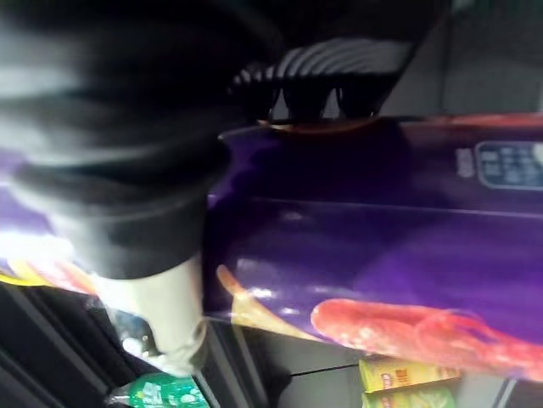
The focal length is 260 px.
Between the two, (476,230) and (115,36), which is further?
(476,230)

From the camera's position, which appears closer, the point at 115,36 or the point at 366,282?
the point at 115,36

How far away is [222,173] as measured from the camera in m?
0.061

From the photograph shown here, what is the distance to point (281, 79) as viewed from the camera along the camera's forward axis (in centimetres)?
7.8

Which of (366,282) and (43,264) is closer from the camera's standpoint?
(366,282)

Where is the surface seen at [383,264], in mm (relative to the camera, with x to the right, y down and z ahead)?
(30, 13, 65)

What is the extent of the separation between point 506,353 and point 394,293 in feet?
0.100

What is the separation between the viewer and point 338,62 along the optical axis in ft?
0.234

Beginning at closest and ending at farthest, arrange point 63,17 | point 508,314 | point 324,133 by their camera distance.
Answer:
point 63,17, point 508,314, point 324,133

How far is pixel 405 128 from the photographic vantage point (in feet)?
0.257

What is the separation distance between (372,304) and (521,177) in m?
0.049

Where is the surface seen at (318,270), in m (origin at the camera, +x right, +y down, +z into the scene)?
(0.014, 0.015, 0.069)

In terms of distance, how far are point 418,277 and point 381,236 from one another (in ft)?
0.042

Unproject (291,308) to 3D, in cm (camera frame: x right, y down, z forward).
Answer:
(0.7, 2.7, 7.2)

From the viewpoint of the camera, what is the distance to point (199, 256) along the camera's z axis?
0.228 ft

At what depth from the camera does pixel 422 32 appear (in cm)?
6.3

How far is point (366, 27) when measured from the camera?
0.198 ft

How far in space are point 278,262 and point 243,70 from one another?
0.172 ft

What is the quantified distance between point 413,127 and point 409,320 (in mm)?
56

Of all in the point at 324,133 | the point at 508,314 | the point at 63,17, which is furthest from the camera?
the point at 324,133

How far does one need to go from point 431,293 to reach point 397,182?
0.095ft

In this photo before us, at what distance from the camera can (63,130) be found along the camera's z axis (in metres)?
0.042

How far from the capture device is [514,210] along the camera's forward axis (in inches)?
2.36
